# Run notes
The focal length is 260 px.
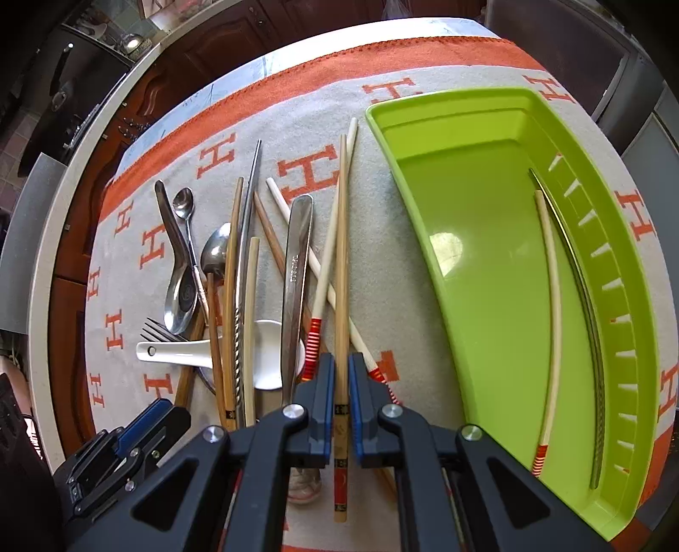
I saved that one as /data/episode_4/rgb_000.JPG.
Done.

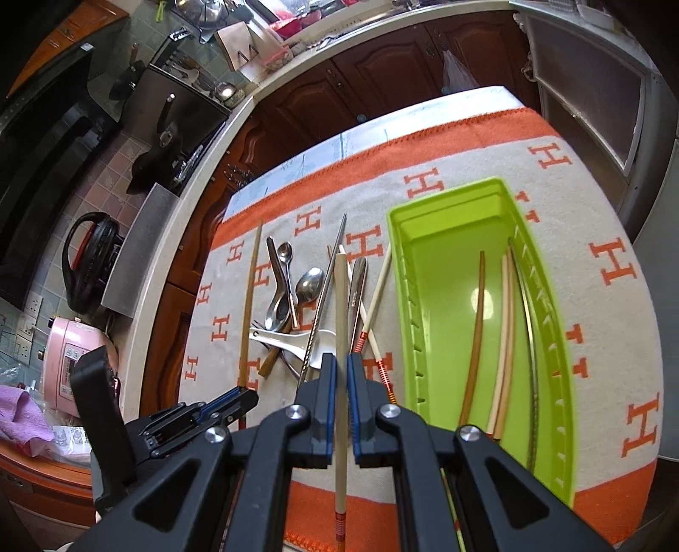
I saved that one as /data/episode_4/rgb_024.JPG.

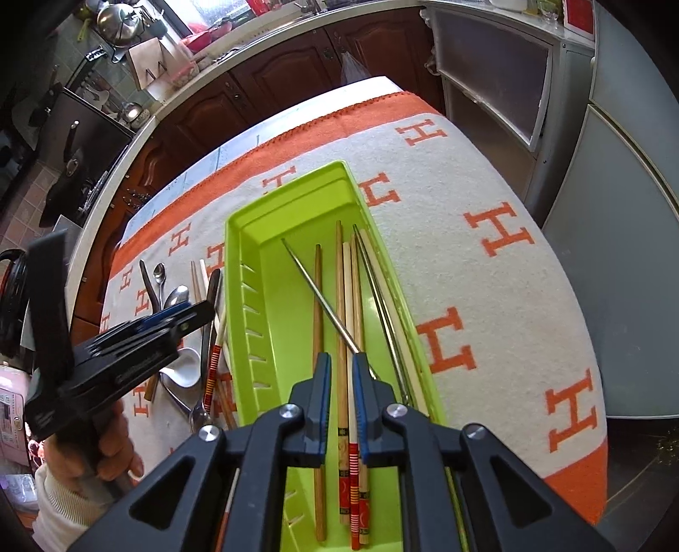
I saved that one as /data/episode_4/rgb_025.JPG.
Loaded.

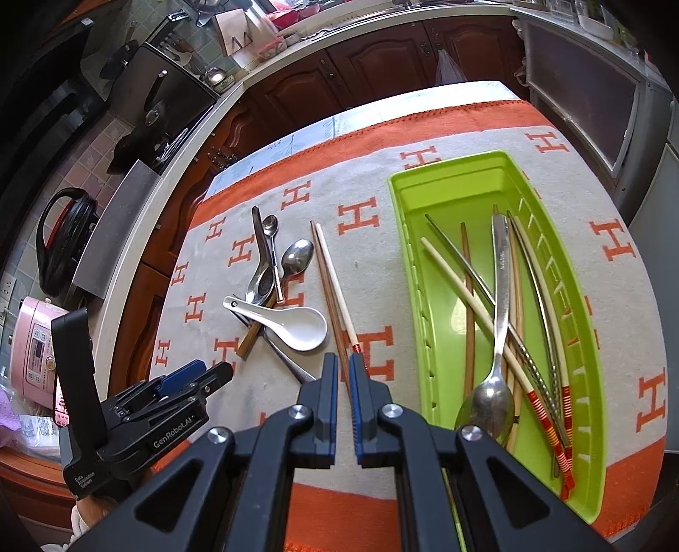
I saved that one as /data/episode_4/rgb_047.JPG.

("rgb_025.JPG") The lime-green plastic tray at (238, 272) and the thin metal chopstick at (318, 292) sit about 6.9 centimeters from each other.
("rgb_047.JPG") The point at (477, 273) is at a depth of 18.2 centimeters.
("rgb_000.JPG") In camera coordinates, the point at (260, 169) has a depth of 18.4 centimeters.
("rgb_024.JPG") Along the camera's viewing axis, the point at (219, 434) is 6.5 centimeters out.
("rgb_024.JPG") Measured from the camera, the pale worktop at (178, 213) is 52.4 centimeters away.
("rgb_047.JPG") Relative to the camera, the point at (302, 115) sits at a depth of 87.8 centimeters.
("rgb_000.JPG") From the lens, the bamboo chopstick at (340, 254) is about 13.8 centimeters away.
